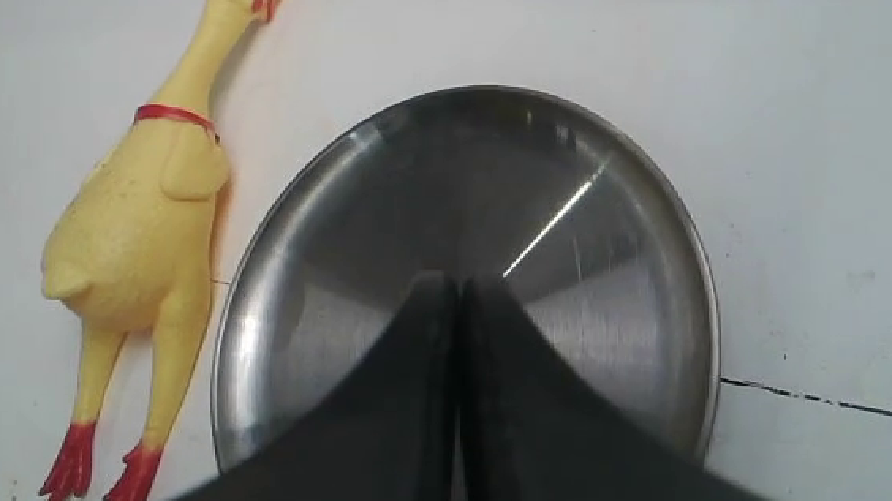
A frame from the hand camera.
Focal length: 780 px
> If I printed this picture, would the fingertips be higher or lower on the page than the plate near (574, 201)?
lower
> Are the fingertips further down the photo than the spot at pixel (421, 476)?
no
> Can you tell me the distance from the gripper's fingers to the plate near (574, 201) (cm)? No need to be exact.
27 cm
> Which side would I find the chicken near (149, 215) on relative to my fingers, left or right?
left
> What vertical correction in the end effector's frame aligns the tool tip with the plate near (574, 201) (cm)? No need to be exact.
8 cm down
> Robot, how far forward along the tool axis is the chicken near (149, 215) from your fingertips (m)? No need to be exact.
0.30 m
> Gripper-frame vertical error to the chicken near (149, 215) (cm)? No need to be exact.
11 cm down
